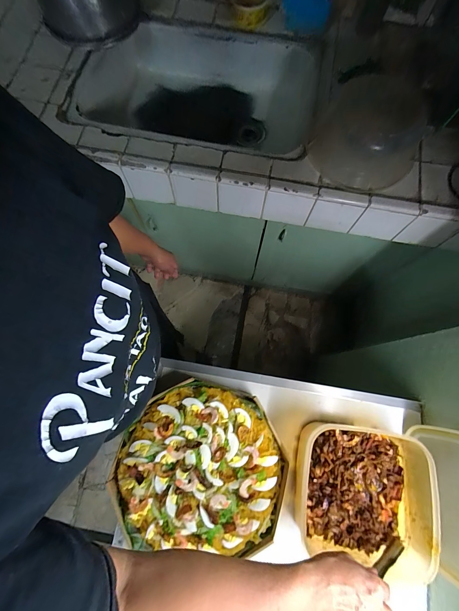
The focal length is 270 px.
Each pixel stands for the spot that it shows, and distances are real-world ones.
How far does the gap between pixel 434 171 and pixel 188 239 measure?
0.75m

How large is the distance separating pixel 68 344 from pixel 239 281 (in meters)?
1.17

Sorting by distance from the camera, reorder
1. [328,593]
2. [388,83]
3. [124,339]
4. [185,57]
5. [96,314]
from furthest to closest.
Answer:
[185,57] > [388,83] > [328,593] > [124,339] > [96,314]

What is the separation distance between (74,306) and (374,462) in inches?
22.31

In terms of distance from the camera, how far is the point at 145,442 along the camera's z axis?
0.50 meters

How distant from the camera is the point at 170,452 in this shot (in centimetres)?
49.1

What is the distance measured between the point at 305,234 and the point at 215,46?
62.7 cm

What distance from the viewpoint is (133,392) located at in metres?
0.37

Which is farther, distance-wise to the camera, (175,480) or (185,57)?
(185,57)

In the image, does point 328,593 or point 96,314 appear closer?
point 96,314

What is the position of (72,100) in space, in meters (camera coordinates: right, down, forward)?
(-0.392, -0.514, 0.687)

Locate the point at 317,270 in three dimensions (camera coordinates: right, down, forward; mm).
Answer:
(350, -141, 1086)

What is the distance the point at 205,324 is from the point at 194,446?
867mm

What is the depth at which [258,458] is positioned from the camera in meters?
0.49

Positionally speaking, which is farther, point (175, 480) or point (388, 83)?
point (388, 83)

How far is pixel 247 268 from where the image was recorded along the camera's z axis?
3.629 ft

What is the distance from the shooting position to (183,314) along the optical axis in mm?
1360

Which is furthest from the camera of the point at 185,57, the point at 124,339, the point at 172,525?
the point at 185,57

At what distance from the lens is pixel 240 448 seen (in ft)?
1.63

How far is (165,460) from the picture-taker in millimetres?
488

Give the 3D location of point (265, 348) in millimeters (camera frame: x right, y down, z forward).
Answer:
(180, 219, 1390)

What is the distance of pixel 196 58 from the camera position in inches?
32.80

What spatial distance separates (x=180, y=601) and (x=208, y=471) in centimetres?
22.2
